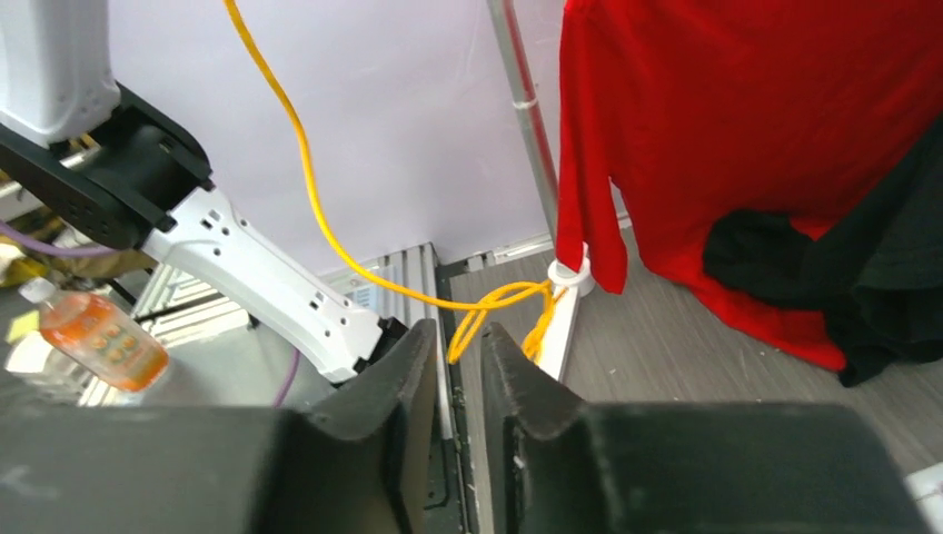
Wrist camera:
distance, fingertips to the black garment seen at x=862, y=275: 252 mm.
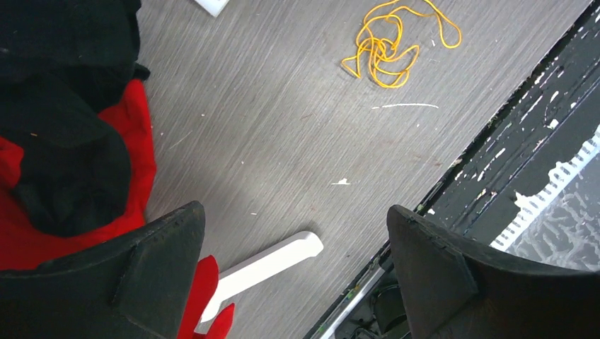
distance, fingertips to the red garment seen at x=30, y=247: 312 mm.
